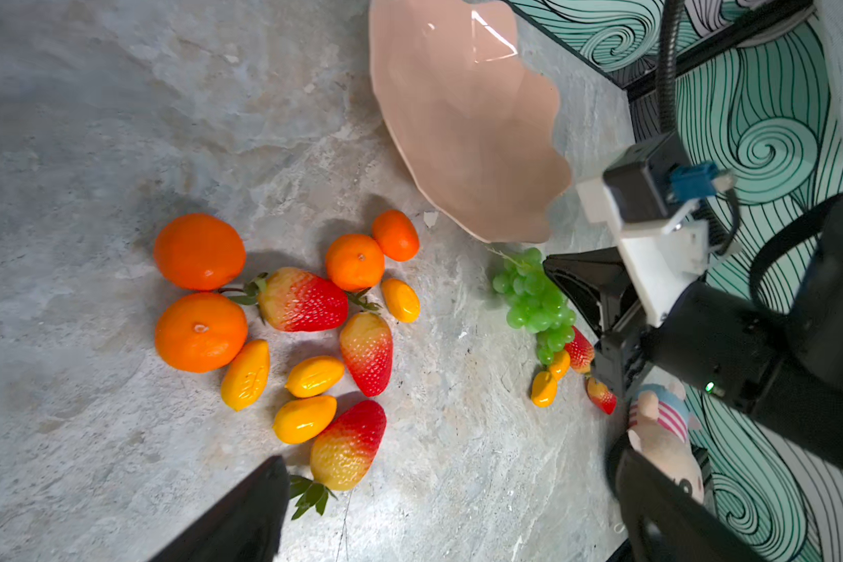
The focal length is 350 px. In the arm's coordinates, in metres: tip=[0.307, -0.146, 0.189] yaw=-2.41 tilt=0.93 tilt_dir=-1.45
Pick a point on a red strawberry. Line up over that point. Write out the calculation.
Red strawberry: pixel (365, 336)
Spot straight below the gripper: (293, 414)
Error right in the image ~ 0.041 m
Error up in the image ~ 0.048 m
Image right, in the arm's axes = (cos(yaw), sin(yaw)) = (cos(-2.41), sin(-2.41)) = (-0.744, -0.668)
Image up, in the arm's axes = (-sin(yaw), cos(yaw)) = (0.668, -0.744)
Move = error right * image right + error up * image up = 0.041 * (-0.744, -0.668) + 0.048 * (0.668, -0.744) = (0.002, -0.063) m
New position = tip + move = (0.307, -0.146) + (0.002, -0.063) = (0.309, -0.209) m
Distance to move = sqrt(0.002**2 + (-0.063)**2) = 0.063 m
Already lined up (within 0.02 m)? 0.063 >= 0.02, so no
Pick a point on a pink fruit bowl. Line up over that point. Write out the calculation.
Pink fruit bowl: pixel (468, 110)
Spot straight below the gripper: (293, 414)
Error right in the image ~ 0.160 m
Error up in the image ~ 0.294 m
Image right, in the arm's axes = (cos(yaw), sin(yaw)) = (cos(-2.41), sin(-2.41)) = (-0.744, -0.668)
Image up, in the arm's axes = (-sin(yaw), cos(yaw)) = (0.668, -0.744)
Move = error right * image right + error up * image up = 0.160 * (-0.744, -0.668) + 0.294 * (0.668, -0.744) = (0.077, -0.326) m
New position = tip + move = (0.307, -0.146) + (0.077, -0.326) = (0.384, -0.472) m
Distance to move = sqrt(0.077**2 + (-0.326)**2) = 0.335 m
Already lined up (within 0.02 m)? 0.335 >= 0.02, so no
